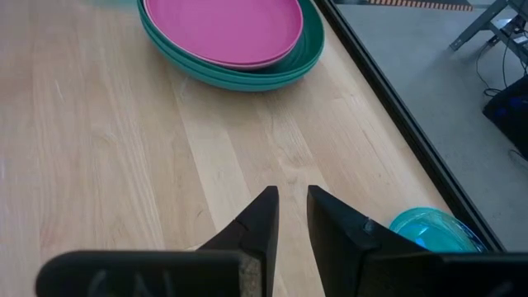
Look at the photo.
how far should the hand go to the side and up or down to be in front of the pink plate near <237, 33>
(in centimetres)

4.9 to the left, 7.7 up

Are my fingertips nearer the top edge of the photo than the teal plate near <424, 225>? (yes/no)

Yes.

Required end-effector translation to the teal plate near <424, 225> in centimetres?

18.4 to the right, 14.6 down, 17.8 forward

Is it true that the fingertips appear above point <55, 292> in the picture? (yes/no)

Yes.

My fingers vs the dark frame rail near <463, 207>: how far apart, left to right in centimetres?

24.4 to the right

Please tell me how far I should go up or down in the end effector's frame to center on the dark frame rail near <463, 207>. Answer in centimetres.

13.4 down

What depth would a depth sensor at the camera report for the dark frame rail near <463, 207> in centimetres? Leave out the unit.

34.3

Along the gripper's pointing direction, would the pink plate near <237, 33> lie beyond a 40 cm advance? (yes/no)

No.

